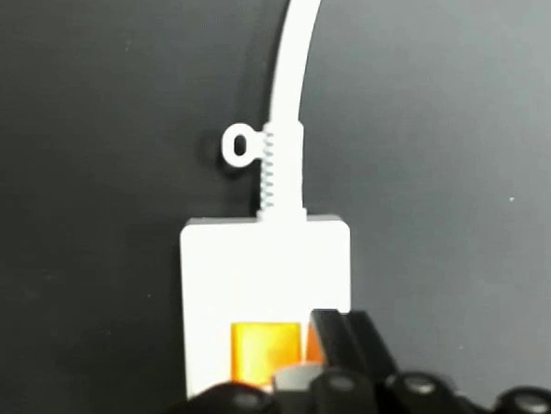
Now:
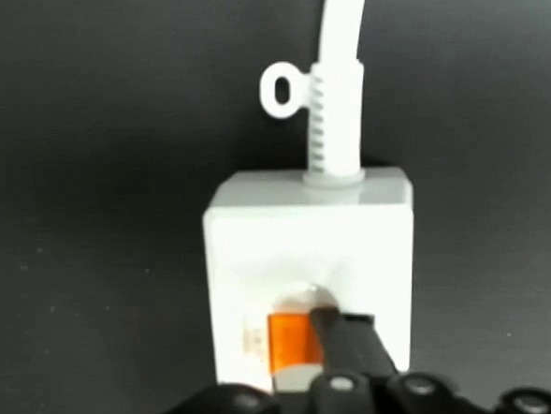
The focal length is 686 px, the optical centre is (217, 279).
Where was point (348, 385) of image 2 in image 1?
on the gripper
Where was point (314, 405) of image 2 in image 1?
on the gripper
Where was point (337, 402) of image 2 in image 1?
on the gripper
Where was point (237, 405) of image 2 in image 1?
on the gripper
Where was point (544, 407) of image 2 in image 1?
on the gripper
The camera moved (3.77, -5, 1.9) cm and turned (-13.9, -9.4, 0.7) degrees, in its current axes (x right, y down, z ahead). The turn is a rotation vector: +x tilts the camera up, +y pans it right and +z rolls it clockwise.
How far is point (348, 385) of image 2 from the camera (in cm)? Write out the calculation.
Same point in image 1: it moves with the camera, so can't triangulate
Depth by eye ≈ 12.7 cm
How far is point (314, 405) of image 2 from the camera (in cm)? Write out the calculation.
Same point in image 1: it moves with the camera, so can't triangulate
Depth by eye ≈ 12.1 cm
